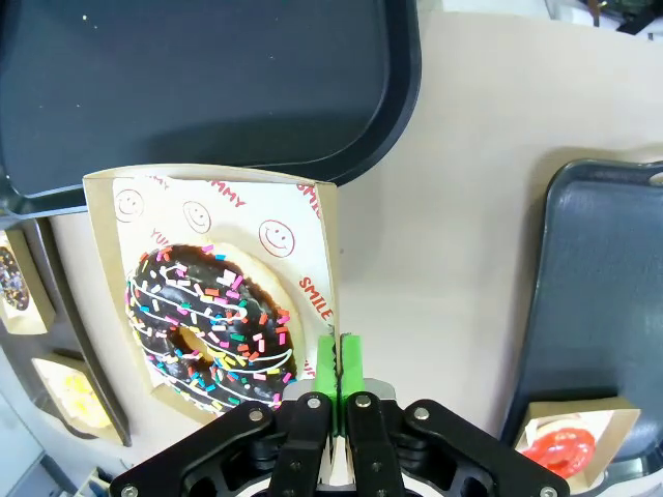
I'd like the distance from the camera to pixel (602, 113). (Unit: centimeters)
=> Maybe 20.5 cm.
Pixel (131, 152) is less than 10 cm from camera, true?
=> No.
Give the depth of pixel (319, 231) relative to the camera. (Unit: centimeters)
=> Around 13.6 cm.
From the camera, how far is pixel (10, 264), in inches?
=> The camera is 13.5 in from pixel (10, 264).
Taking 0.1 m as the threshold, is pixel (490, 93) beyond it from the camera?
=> Yes.
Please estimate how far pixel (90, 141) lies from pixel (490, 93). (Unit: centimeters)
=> 34.3 cm
